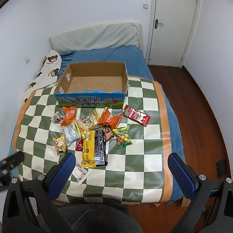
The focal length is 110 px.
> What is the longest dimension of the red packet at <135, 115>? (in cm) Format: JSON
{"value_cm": 14.3}
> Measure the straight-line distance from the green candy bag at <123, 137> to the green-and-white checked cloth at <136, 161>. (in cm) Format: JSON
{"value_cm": 12.4}
